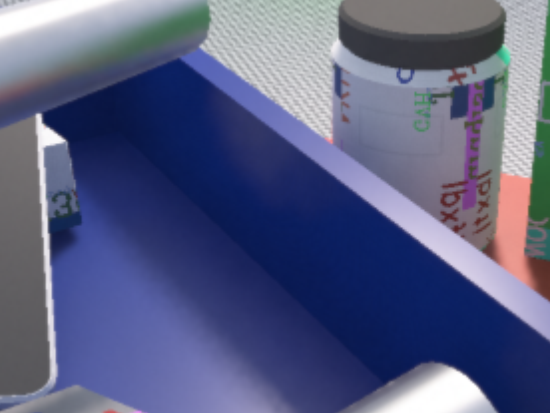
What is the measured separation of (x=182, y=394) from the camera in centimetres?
41.7

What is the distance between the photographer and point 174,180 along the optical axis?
558 mm

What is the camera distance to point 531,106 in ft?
7.109

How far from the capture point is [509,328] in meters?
0.332

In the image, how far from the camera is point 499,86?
0.456 m

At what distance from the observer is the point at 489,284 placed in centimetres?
34.2

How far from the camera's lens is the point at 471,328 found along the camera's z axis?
35.1cm

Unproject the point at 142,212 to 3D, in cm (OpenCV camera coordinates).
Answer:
(-6.1, 0.3, 53.6)

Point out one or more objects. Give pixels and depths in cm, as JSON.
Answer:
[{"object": "jar", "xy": [425, 96], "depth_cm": 44.3}]

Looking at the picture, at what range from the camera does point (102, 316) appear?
463mm
